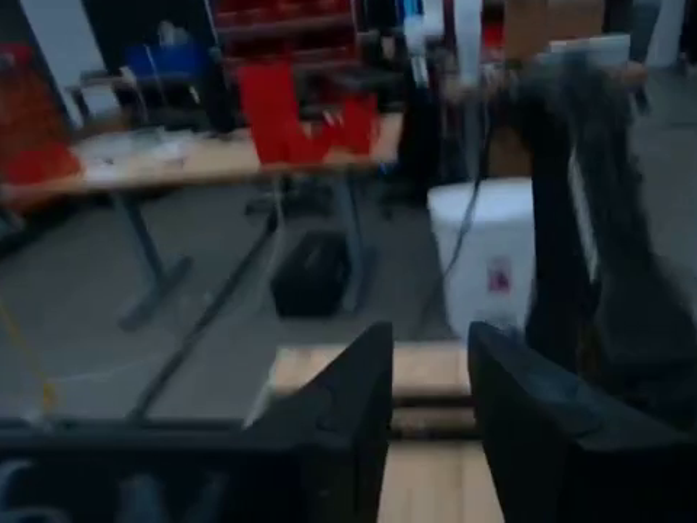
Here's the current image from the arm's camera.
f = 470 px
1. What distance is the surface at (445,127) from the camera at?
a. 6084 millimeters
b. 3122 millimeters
b.
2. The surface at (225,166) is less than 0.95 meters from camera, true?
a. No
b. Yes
a.
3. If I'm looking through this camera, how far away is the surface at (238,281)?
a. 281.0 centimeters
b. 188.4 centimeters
a.
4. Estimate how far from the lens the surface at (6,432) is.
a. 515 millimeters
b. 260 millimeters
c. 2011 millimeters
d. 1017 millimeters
c.
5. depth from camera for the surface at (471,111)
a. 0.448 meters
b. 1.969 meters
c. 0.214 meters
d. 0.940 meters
b.
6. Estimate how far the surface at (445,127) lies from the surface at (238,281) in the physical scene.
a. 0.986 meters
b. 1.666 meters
b.
